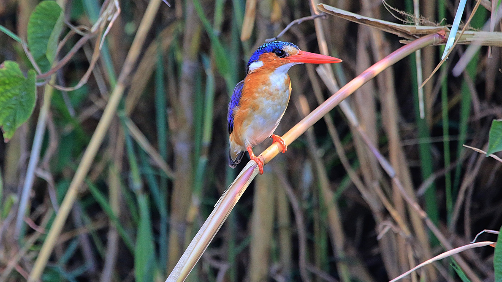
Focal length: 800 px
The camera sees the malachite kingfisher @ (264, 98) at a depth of 518 mm.
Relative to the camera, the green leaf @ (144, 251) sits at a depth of 561 mm.
